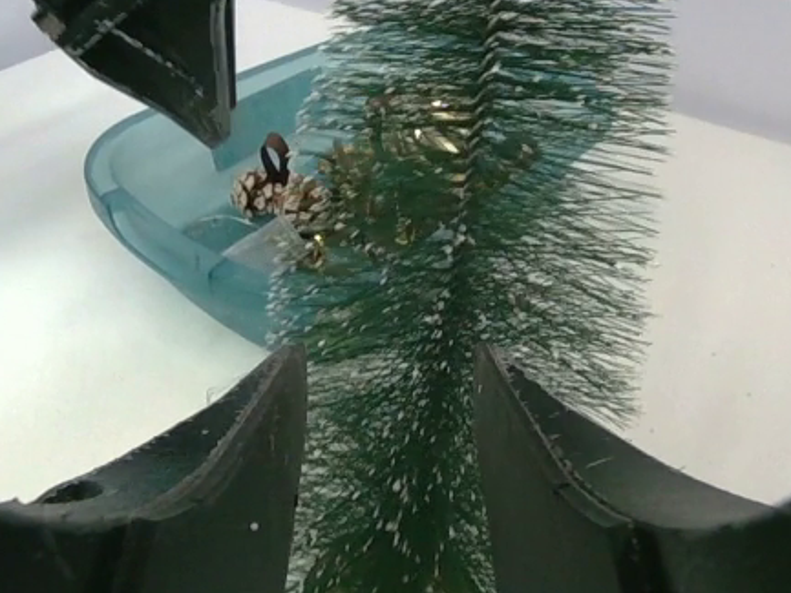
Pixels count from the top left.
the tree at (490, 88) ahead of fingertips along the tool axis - 6.4cm
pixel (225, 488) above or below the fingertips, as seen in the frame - Below
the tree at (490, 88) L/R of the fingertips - Right
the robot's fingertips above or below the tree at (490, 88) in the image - Below
